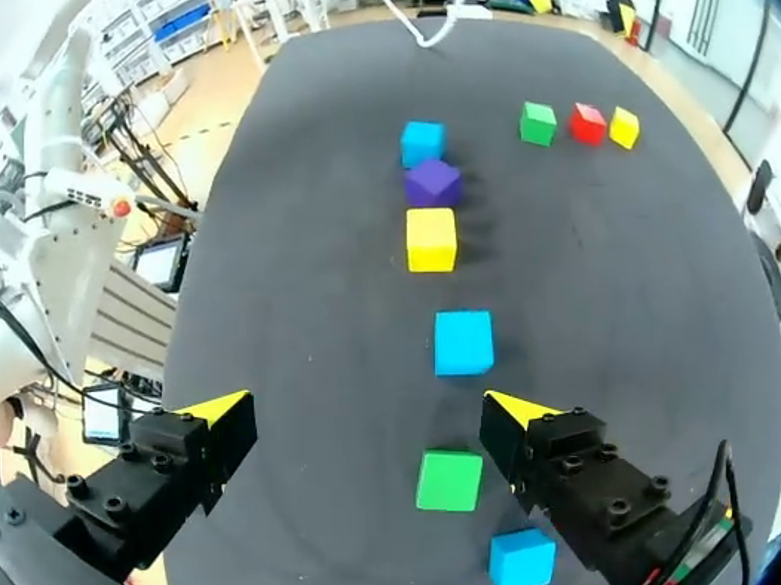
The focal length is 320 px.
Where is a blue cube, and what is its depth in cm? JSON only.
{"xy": [463, 333], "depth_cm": 16.1}
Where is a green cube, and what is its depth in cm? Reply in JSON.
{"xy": [450, 475], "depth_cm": 13.0}
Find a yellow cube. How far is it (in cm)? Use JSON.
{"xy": [431, 244], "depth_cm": 18.7}
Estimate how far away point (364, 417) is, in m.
0.176
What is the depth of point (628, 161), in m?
0.241
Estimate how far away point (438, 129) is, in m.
0.235
